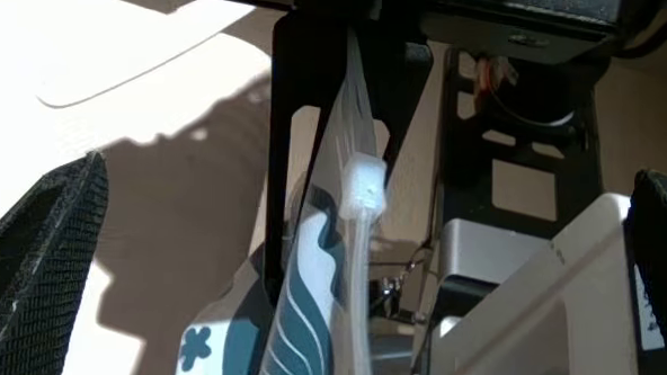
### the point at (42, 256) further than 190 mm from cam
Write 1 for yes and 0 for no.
0

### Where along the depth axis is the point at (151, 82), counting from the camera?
Looks like 40.3 cm.

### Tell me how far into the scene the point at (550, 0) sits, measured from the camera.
That's 15.5 cm.

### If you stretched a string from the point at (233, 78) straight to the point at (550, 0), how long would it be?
The distance is about 28.9 cm.

